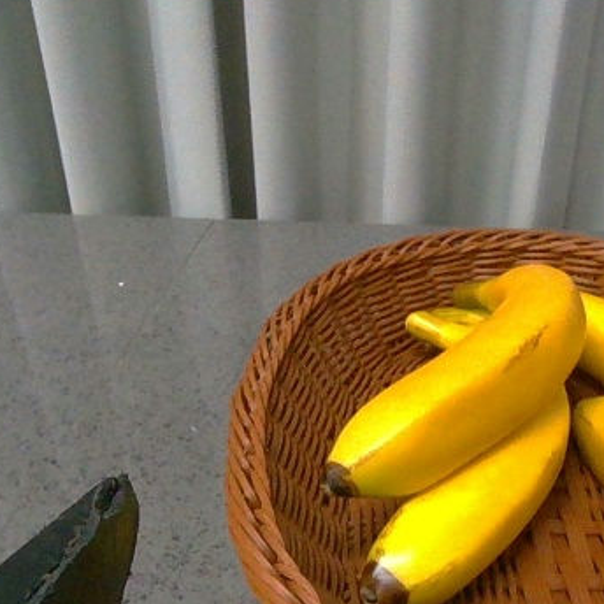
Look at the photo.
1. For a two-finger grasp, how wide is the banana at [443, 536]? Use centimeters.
about 3.4 cm
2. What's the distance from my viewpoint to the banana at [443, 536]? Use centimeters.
about 25.3 cm
